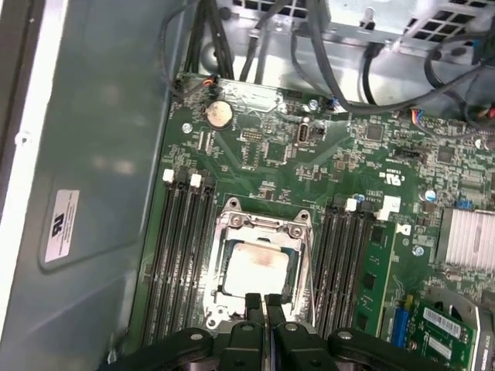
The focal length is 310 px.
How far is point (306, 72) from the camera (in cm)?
25.6
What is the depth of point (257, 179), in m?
0.240
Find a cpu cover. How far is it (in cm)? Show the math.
Pixel: (263, 229)
Edges: (208, 263), (310, 260)
Apparent size = √((310 - 208)² + (263 - 260)²) = 102 px
Actual size ≈ 7.8 cm
Depth = focal length × actual size / apparent size = 310 × 7.8 / 102 = 23.7 cm
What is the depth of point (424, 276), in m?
0.237
